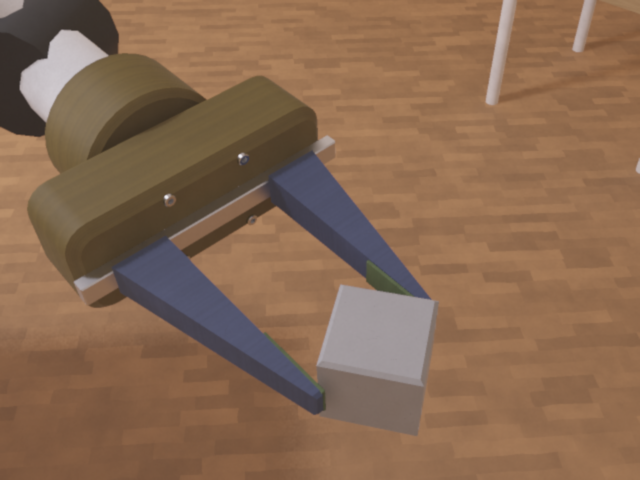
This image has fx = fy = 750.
Estimate depth: the cube at [377, 359]. (in cm)
=> 22.7
Depth of point [354, 331] from the viewer? (in cm)
=> 23.4
Which is further into the scene, point [106, 19] or point [169, 326]?
=> point [169, 326]
closer one? point [627, 412] / point [593, 101]
=> point [627, 412]
What's the depth of point [441, 282] in this frame? (in cm)
=> 129.4
How far does the camera sit from point [8, 55]? (in cm)
=> 34.2
Straight-line distance, point [106, 19] to the cube at [377, 359]? (in cm)
=> 25.0
